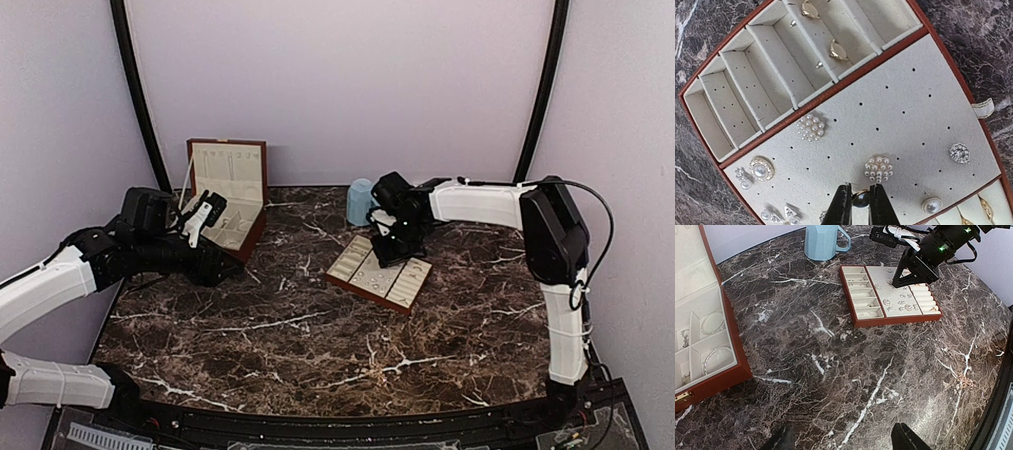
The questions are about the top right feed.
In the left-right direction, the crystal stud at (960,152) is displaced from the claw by 2 inches right.
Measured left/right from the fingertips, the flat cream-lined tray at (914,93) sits 1 inch right.
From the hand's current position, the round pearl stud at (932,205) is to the right.
